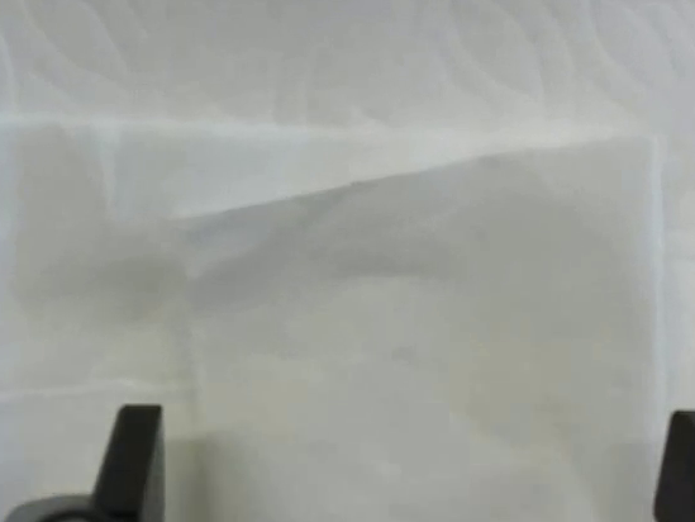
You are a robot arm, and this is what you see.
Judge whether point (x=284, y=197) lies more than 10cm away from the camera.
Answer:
yes
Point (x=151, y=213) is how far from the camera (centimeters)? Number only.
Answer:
17.0
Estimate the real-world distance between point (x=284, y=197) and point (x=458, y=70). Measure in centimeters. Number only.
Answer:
4.0
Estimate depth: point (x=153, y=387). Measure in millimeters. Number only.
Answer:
174
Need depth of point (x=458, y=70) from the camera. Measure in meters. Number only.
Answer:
0.182
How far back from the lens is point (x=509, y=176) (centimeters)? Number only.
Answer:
18.4
